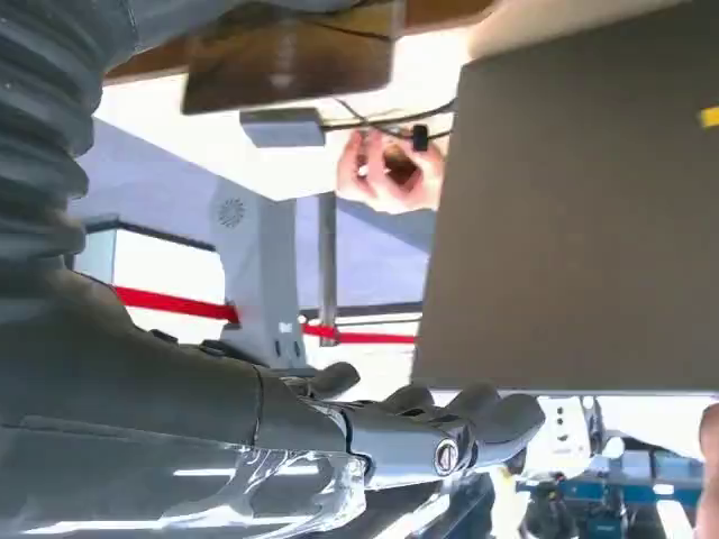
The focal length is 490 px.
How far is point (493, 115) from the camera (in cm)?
31.7
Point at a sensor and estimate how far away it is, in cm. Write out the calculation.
Pixel: (279, 125)
Edge pixels: (243, 129), (320, 127)
Apparent span = sqrt((320 - 243)**2 + (129 - 127)**2) = 77 px
True span ~ 6.7 cm
Depth = focal length * true span / apparent span = 490 * 6.7 / 77 = 42.6 cm
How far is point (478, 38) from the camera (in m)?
0.343
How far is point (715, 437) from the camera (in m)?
0.677
